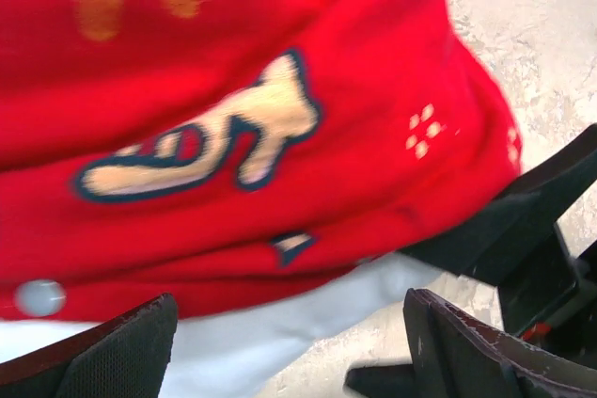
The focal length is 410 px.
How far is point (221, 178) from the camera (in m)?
0.161
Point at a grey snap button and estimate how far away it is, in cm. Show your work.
Pixel: (39, 294)
Endpoints: (16, 298), (65, 298)
Span in pixels = 65 − 16 = 49 px
Physical span ≈ 1.8 cm
Distance from the camera = focal length × physical span ÷ span in pixels = 410 × 1.8 ÷ 49 = 15.1 cm
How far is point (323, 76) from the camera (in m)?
0.160
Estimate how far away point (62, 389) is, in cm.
7.6
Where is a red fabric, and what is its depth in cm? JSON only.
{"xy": [302, 84], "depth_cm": 16.0}
